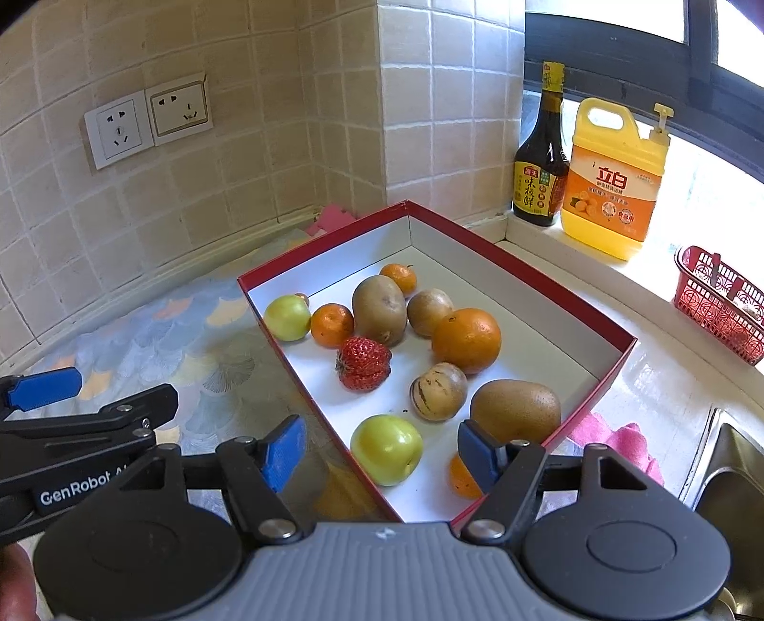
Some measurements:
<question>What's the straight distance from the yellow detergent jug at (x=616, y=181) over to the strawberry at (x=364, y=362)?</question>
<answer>The vector from the yellow detergent jug at (x=616, y=181) to the strawberry at (x=364, y=362) has a length of 41.5 cm.</answer>
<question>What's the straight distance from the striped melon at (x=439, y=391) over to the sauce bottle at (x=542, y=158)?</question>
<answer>The vector from the striped melon at (x=439, y=391) to the sauce bottle at (x=542, y=158) has a length of 41.2 cm.</answer>
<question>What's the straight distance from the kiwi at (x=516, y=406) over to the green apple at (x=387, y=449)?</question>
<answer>The vector from the kiwi at (x=516, y=406) to the green apple at (x=387, y=449) has a length of 9.0 cm.</answer>
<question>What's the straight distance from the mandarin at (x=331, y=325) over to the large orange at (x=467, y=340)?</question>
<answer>The vector from the mandarin at (x=331, y=325) to the large orange at (x=467, y=340) has a length of 12.5 cm.</answer>
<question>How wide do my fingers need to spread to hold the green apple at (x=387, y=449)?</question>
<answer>In reality, the green apple at (x=387, y=449) is 4.6 cm wide.</answer>
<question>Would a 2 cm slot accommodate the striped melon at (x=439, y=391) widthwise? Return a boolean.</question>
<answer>false</answer>
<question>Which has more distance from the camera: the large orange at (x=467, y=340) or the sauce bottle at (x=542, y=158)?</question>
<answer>Ranking the sauce bottle at (x=542, y=158) and the large orange at (x=467, y=340) by depth, the farther comes out as the sauce bottle.</answer>
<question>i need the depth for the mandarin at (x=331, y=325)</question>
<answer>Seen from the camera, the mandarin at (x=331, y=325) lies at a depth of 32.5 cm.</answer>
